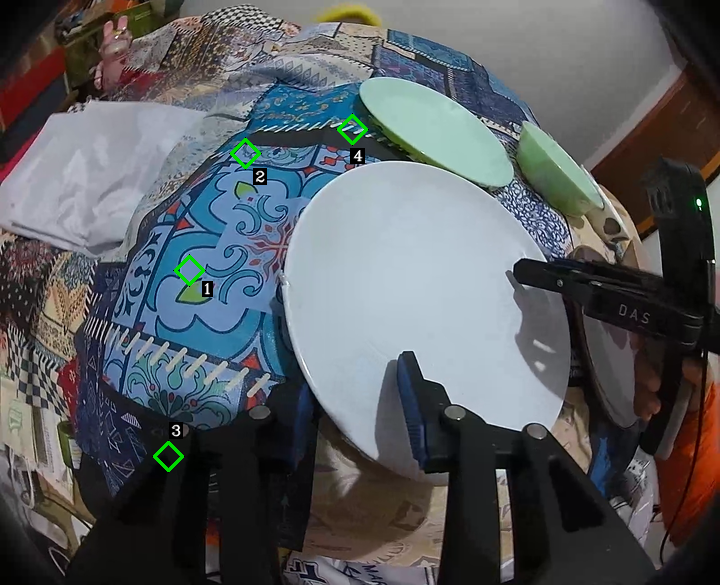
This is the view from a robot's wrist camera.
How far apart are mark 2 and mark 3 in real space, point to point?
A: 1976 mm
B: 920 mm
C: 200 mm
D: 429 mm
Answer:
C
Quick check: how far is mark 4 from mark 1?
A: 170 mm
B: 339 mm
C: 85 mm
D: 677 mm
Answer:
A
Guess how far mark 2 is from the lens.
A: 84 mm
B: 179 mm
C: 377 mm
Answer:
B
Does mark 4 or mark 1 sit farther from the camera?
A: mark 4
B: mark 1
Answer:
A
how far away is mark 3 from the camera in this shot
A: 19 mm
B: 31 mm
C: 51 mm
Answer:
C
